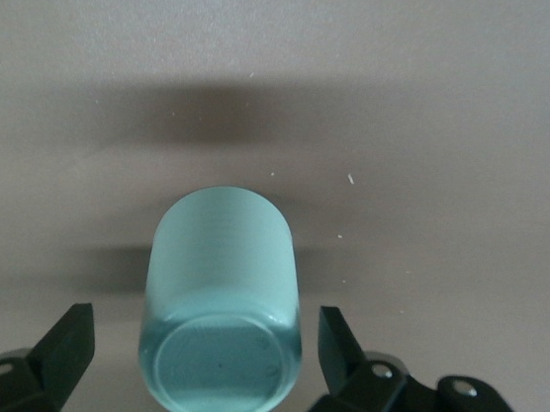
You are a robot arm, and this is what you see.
The Euclidean distance from the gripper fingertips to the mint-green cup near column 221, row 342 is 4.6 centimetres.
